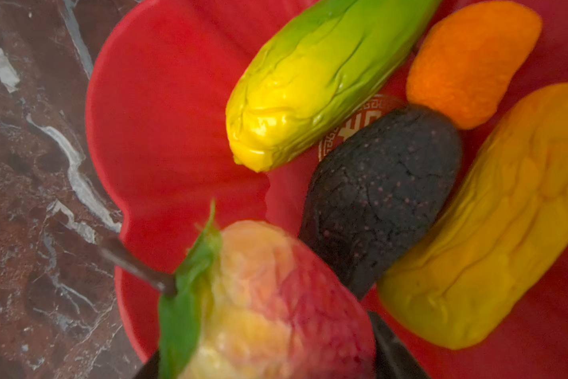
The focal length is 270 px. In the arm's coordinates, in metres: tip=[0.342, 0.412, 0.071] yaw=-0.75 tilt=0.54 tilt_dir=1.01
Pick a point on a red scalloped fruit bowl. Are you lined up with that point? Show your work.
Red scalloped fruit bowl: at (161, 93)
Spot straight below the gripper: (274, 322)
Gap right in the image ≈ -0.054 m
Gap up in the image ≈ 0.085 m
Image right, in the arm's axes = (cos(yaw), sin(yaw)) = (cos(-0.75), sin(-0.75)) = (0.732, -0.682)
Image up, in the arm's axes = (-sin(yaw), cos(yaw)) = (0.682, 0.732)
Move = gap right * image right + gap up * image up = -0.054 * (0.732, -0.682) + 0.085 * (0.682, 0.732) = (0.018, 0.099) m
Target = tip + move = (0.342, 0.412) + (0.018, 0.099) = (0.360, 0.511) m
Length of the move = sqrt(0.018^2 + 0.099^2) = 0.101 m
Lined up (within 0.02 m)? 0.101 >= 0.02, so no
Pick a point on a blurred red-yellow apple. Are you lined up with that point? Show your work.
Blurred red-yellow apple: at (269, 321)
Spot straight below the gripper: (274, 322)
Gap right in the image ≈ 0.003 m
Gap up in the image ≈ 0.018 m
Image right, in the arm's axes = (cos(yaw), sin(yaw)) = (cos(-0.75), sin(-0.75)) = (0.732, -0.682)
Image up, in the arm's axes = (-sin(yaw), cos(yaw)) = (0.682, 0.732)
Move = gap right * image right + gap up * image up = 0.003 * (0.732, -0.682) + 0.018 * (0.682, 0.732) = (0.014, 0.011) m
Target = tip + move = (0.342, 0.412) + (0.014, 0.011) = (0.356, 0.423) m
Length of the move = sqrt(0.014^2 + 0.011^2) = 0.018 m
Lined up (within 0.02 m)? 0.018 < 0.02, so yes
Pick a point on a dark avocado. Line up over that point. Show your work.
Dark avocado: at (381, 197)
Spot straight below the gripper: (274, 322)
Gap right in the image ≈ 0.039 m
Gap up in the image ≈ 0.040 m
Image right, in the arm's axes = (cos(yaw), sin(yaw)) = (cos(-0.75), sin(-0.75)) = (0.732, -0.682)
Image up, in the arm's axes = (-sin(yaw), cos(yaw)) = (0.682, 0.732)
Move = gap right * image right + gap up * image up = 0.039 * (0.732, -0.682) + 0.040 * (0.682, 0.732) = (0.056, 0.003) m
Target = tip + move = (0.342, 0.412) + (0.056, 0.003) = (0.398, 0.415) m
Length of the move = sqrt(0.056^2 + 0.003^2) = 0.056 m
Lined up to begin with (within 0.02 m)? 0.056 >= 0.02, so no
